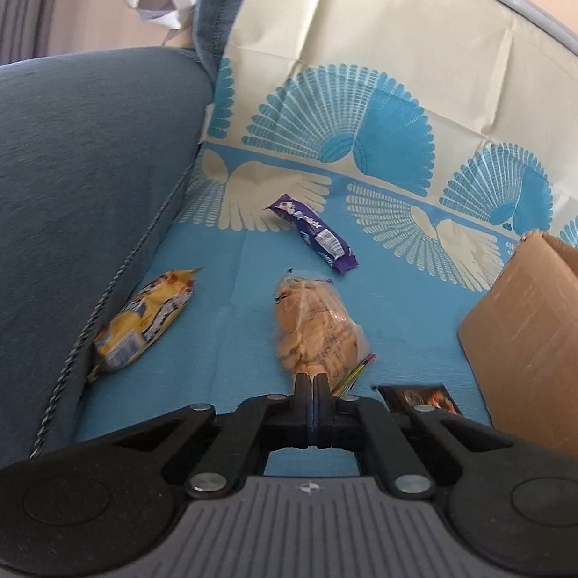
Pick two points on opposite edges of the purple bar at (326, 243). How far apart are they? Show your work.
True size ≈ 11.1 cm
Opposite edges: (278, 199), (353, 268)
Size in the image = √((353 − 278)² + (268 − 199)²) = 102 px
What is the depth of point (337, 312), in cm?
23.0
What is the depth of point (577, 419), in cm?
16.5
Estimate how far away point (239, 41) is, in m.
0.355
